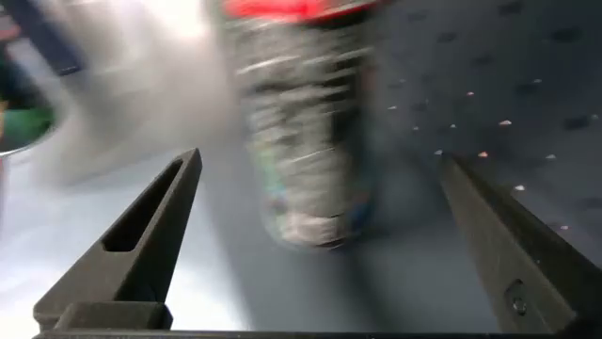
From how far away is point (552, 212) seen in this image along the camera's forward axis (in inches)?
6.38

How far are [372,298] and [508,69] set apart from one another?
149mm

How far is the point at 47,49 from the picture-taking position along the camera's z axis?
0.976 feet

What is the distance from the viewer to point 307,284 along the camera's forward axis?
0.196 m

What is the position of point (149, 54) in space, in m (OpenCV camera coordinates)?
(-0.174, -0.133, 0.352)

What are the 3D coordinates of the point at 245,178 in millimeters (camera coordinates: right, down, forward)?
(-44, 7, 249)

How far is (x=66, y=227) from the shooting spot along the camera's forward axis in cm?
22.2

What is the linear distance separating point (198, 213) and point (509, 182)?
0.206 meters

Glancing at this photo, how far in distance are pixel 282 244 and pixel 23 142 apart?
17.8cm

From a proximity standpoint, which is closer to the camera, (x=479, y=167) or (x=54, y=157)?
(x=479, y=167)

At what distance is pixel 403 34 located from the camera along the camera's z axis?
0.215 metres

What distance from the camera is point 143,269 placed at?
77 mm

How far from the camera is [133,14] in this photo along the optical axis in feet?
1.331

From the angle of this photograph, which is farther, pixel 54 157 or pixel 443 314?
pixel 54 157

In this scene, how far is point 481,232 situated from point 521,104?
0.099 metres

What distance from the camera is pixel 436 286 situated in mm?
192

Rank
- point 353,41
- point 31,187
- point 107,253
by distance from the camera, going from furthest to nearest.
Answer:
point 31,187
point 353,41
point 107,253
